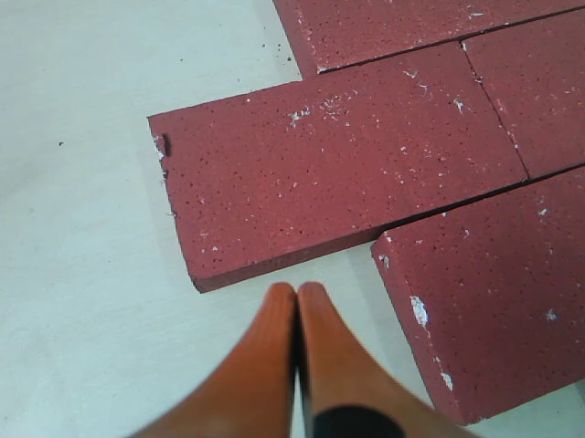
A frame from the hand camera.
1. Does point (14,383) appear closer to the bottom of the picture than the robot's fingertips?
Yes
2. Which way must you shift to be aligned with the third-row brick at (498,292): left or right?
right
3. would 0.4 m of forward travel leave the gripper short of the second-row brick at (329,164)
No
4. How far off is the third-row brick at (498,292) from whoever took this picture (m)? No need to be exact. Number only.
0.28
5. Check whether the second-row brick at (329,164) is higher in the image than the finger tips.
Yes
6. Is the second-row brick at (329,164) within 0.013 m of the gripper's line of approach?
No
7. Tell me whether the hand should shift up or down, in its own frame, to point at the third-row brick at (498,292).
down
